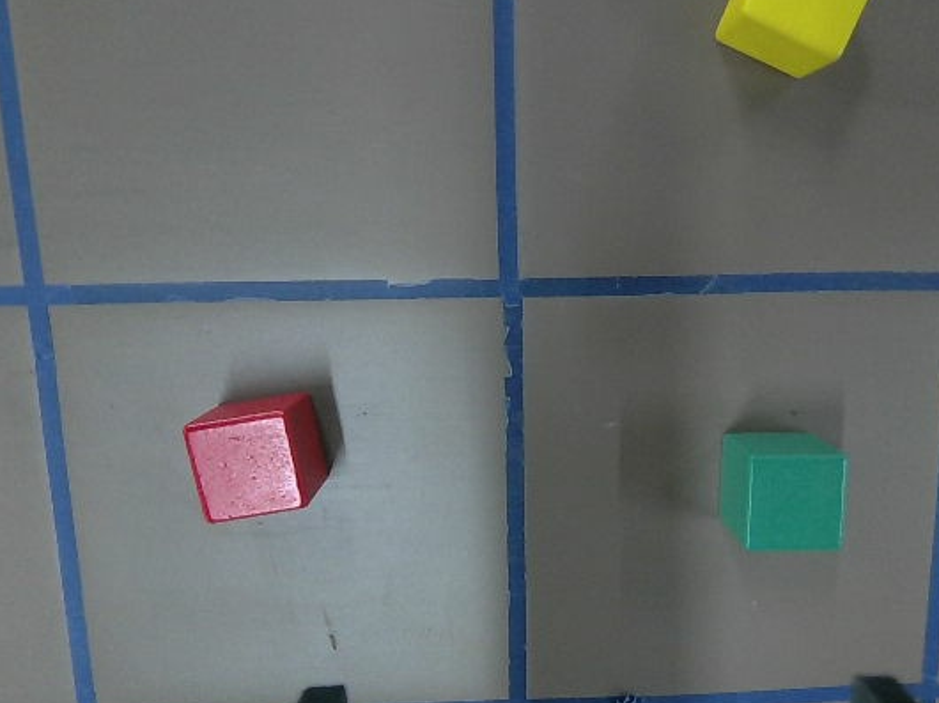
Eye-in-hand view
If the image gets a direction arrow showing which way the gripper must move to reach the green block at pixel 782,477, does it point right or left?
Right
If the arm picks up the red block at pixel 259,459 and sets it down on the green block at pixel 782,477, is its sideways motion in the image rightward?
Yes
